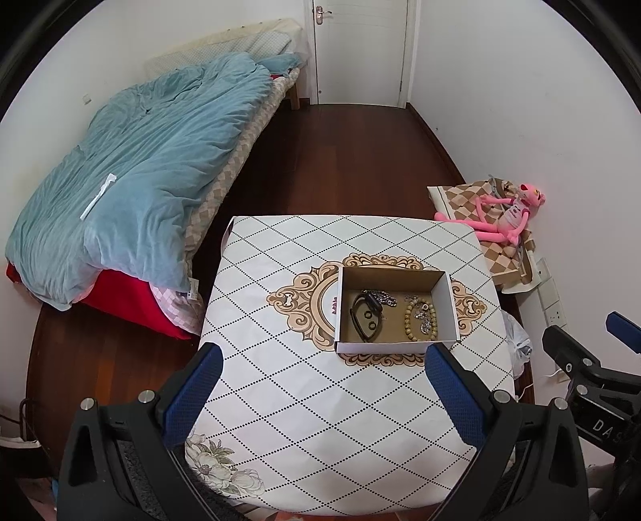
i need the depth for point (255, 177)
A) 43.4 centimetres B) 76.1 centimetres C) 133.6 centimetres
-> C) 133.6 centimetres
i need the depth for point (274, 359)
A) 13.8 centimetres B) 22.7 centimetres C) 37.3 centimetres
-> C) 37.3 centimetres
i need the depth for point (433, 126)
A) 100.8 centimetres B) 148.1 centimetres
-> B) 148.1 centimetres
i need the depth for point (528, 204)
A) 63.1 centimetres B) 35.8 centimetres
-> A) 63.1 centimetres
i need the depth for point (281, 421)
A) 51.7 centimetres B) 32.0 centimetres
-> B) 32.0 centimetres
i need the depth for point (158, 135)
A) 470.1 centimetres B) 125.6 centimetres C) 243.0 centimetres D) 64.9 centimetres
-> D) 64.9 centimetres
